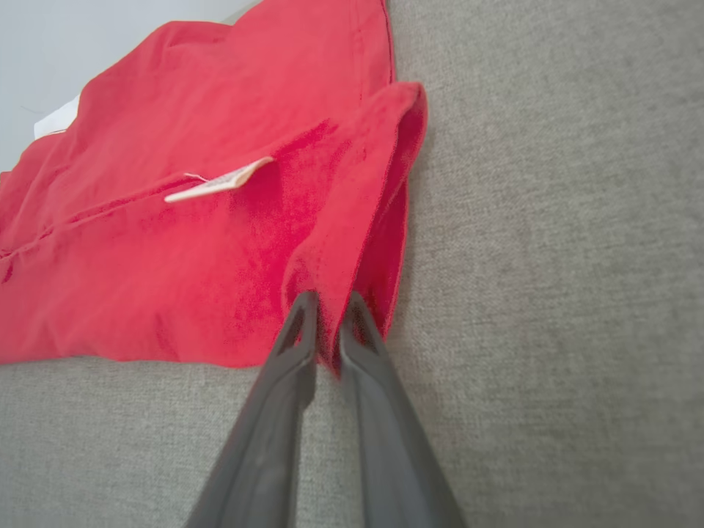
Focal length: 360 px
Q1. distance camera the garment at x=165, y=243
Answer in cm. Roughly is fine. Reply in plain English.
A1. Seen from the camera, the garment at x=165, y=243 lies at a depth of 16 cm.

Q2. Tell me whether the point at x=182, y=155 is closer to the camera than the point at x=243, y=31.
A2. yep

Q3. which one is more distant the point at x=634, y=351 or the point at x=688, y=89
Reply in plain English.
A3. Depth comparison of the point at x=634, y=351 and the point at x=688, y=89: the farther is the point at x=688, y=89.

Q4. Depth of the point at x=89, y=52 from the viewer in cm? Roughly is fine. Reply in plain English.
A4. Relative to the camera, the point at x=89, y=52 sits at a depth of 54 cm.

